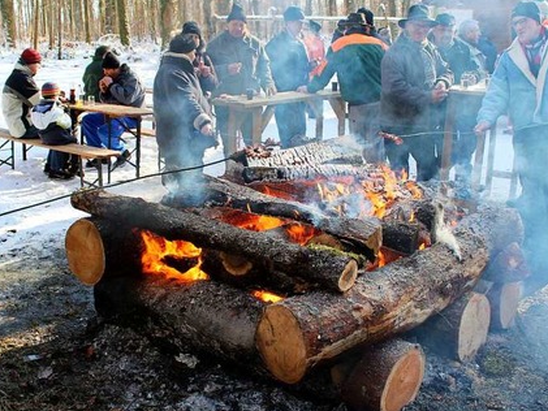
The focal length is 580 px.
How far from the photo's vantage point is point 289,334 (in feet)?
9.96

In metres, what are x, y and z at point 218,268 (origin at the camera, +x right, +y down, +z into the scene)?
(-0.39, 0.44, 4.06)

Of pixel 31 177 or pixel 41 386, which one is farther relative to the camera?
pixel 31 177

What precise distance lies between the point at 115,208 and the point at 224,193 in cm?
86

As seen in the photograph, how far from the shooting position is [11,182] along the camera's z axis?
8.36m

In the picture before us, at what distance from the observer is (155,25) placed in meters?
33.5

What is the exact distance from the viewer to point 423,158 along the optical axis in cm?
758

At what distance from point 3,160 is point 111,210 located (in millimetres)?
5568

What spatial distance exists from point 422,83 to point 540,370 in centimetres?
397

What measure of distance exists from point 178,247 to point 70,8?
3134cm

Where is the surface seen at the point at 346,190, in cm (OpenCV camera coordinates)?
(64, -13, 509)

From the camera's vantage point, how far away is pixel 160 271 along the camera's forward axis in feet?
14.3

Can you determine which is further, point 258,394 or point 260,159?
point 260,159

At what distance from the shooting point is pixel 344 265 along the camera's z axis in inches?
127

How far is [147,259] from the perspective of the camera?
4373 mm

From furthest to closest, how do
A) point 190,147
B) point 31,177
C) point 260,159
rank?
point 31,177 → point 190,147 → point 260,159

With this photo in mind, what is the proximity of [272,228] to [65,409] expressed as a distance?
5.88 feet

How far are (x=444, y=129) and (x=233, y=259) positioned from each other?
4.70 m

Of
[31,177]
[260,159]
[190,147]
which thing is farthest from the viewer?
[31,177]

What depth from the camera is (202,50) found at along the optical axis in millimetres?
8768

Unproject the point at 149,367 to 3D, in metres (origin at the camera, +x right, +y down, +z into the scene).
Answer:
(-0.82, 1.06, 3.86)

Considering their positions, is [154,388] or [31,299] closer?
[154,388]

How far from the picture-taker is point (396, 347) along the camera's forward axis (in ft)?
11.0
